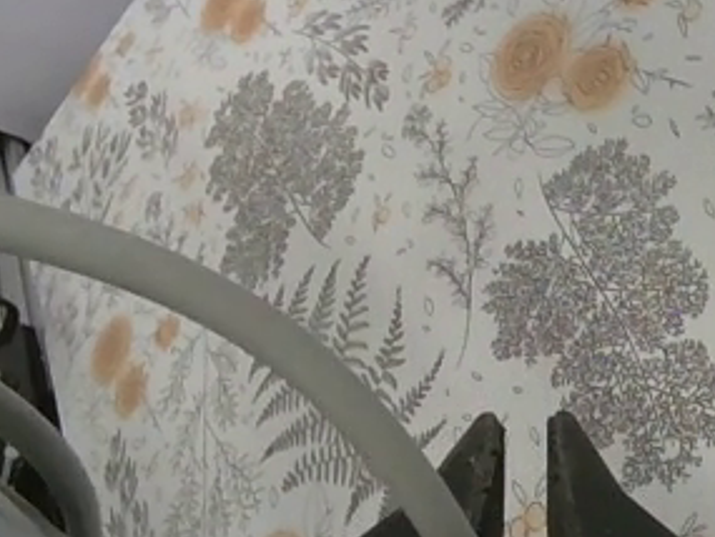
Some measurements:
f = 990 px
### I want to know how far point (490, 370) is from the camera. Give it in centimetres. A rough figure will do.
36 cm.

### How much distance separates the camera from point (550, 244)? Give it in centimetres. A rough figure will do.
36 cm.

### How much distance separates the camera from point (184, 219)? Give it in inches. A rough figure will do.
22 in.

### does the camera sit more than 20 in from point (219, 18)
Yes.

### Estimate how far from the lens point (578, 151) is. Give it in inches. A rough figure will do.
14 in.

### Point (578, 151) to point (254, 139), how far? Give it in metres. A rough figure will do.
0.23 m.

